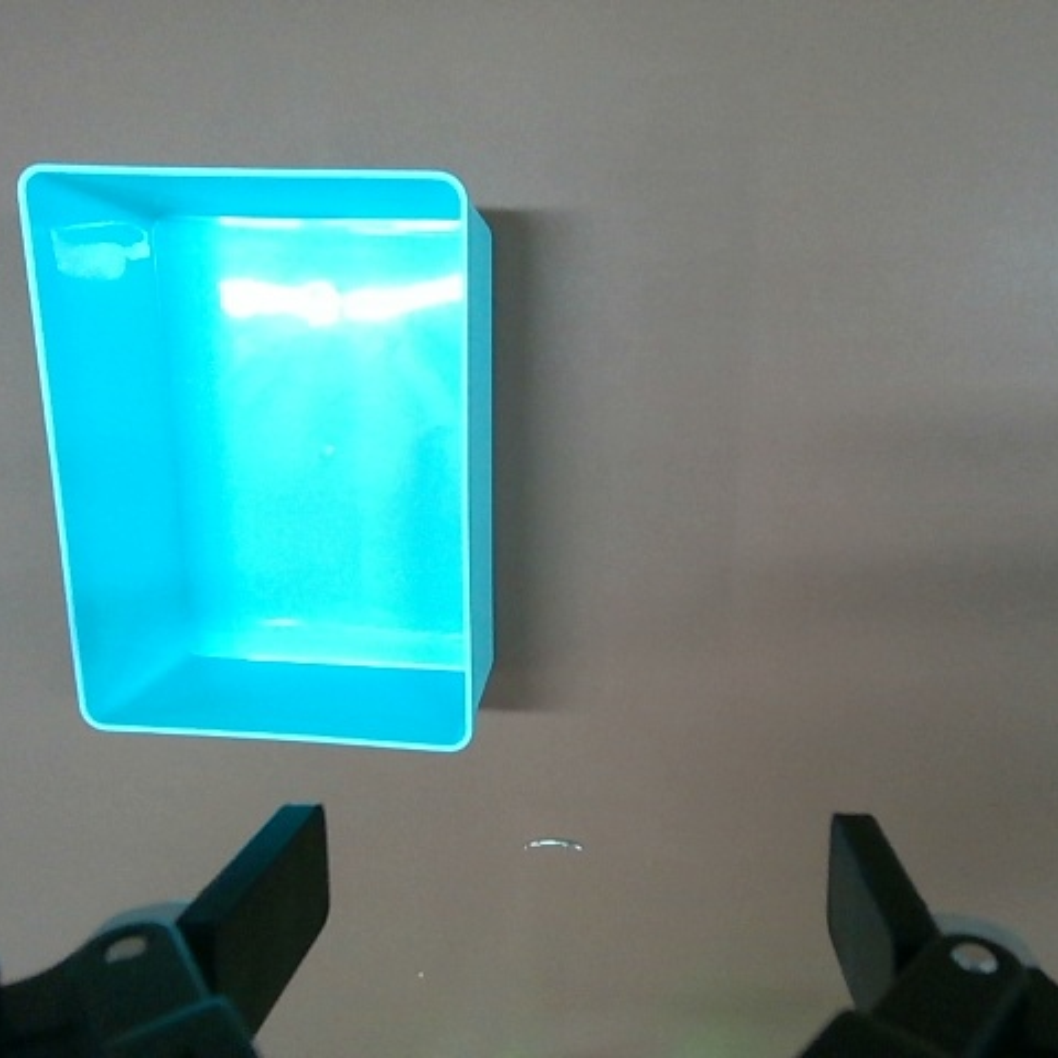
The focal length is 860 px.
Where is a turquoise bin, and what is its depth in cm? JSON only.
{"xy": [265, 336], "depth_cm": 55.5}
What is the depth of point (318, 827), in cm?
15.0
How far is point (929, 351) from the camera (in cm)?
53.4
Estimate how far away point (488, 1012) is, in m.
0.659
